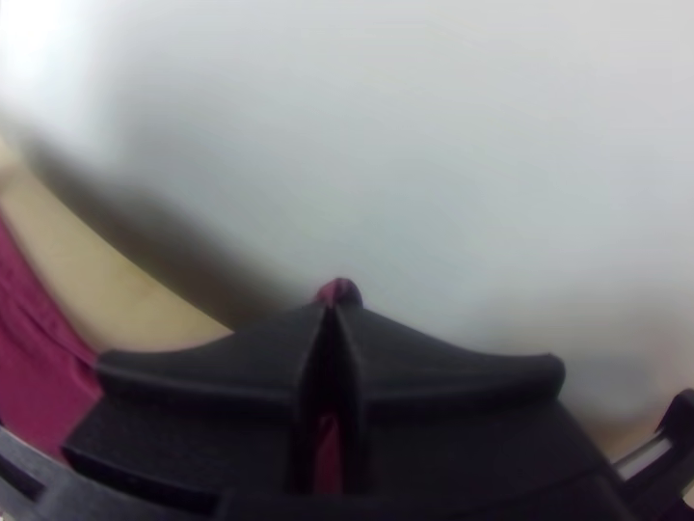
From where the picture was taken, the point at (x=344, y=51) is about 0.19 m away.
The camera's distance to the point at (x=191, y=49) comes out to 0.22 m.
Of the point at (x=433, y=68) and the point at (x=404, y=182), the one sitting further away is the point at (x=404, y=182).
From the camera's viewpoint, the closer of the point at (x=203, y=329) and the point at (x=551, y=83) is the point at (x=551, y=83).
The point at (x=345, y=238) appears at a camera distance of 0.28 m.
